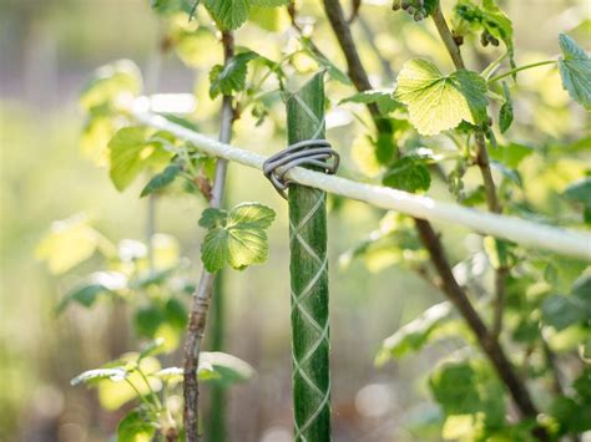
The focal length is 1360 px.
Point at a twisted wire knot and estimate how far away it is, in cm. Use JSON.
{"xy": [299, 158], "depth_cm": 56.4}
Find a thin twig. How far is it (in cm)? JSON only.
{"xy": [483, 172], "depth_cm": 63.3}
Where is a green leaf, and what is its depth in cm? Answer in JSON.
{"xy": [440, 96], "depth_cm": 55.2}
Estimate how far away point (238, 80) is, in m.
0.603
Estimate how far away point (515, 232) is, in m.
0.478
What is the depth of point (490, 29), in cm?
56.3
